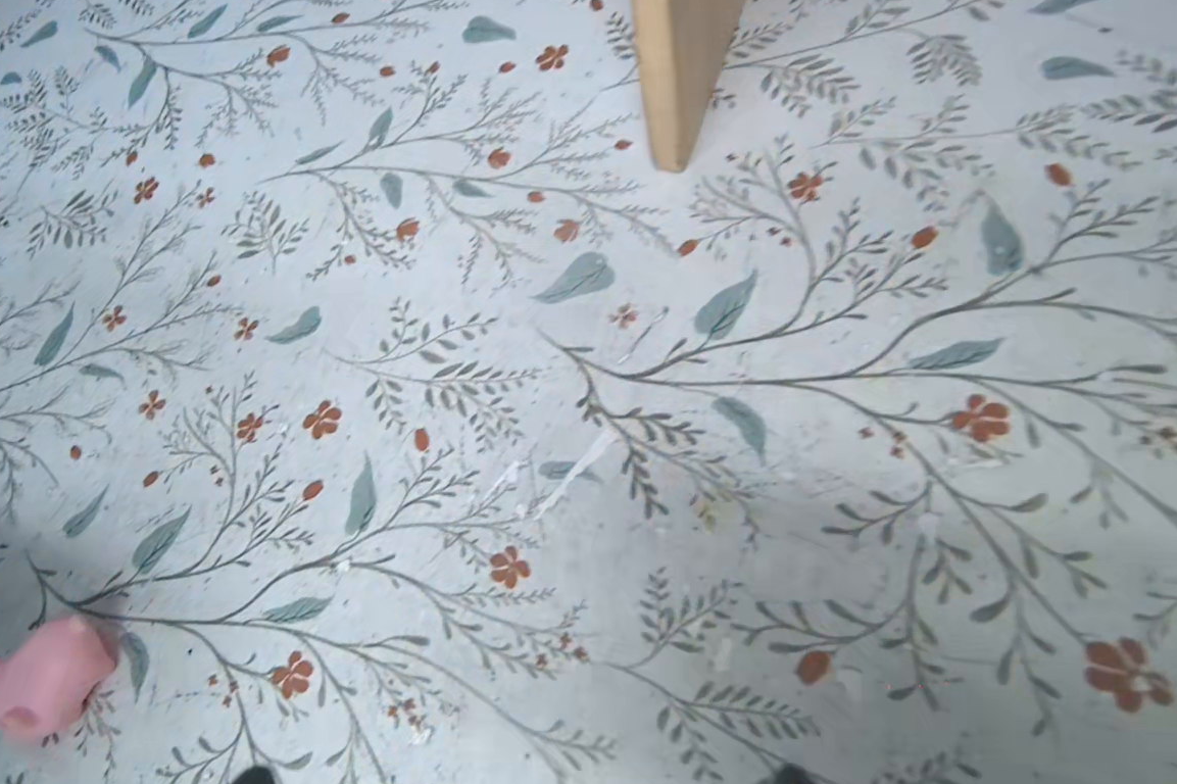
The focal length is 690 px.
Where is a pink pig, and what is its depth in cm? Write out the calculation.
Position in the image: (44, 680)
Endpoints: (26, 640), (75, 721)
Size in the image = sqrt((75 - 26)**2 + (721 - 640)**2) = 95 px
Physical size ~ 3.4 cm
Depth = focal length * physical size / size in the image = 690 * 3.4 / 95 = 24.7 cm
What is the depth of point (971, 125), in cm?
26.4
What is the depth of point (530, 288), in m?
0.290
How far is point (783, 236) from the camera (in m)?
0.267
